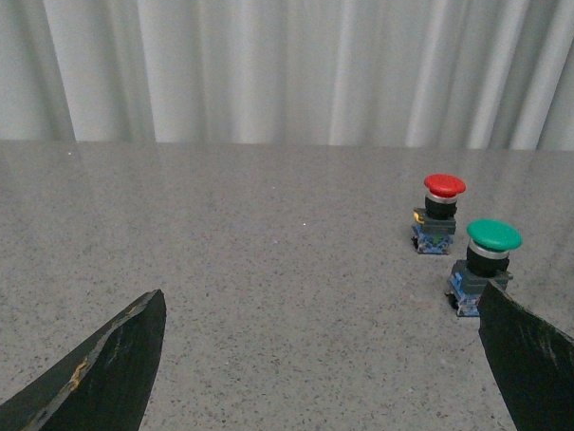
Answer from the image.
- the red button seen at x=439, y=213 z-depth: 37 cm
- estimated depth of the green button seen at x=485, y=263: 29 cm
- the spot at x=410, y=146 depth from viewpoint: 70 cm
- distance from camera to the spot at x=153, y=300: 9 cm
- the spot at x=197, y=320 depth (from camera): 30 cm
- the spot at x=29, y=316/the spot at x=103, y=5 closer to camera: the spot at x=29, y=316
